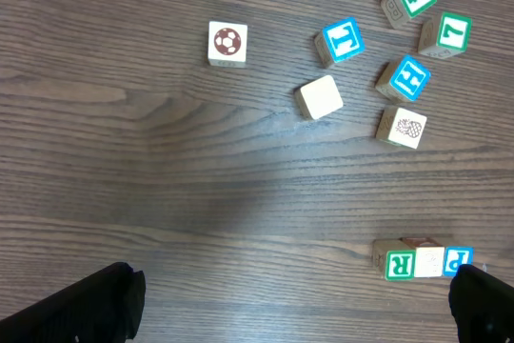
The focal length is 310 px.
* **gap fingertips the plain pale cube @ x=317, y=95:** 0.198 m
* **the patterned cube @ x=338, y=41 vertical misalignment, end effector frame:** up by 0.057 m
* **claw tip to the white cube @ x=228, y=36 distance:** 0.214 m
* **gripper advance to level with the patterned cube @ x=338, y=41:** 0.213 m
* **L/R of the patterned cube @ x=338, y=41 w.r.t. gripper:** right
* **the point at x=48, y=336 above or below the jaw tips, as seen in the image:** below
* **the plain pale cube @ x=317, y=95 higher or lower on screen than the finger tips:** higher
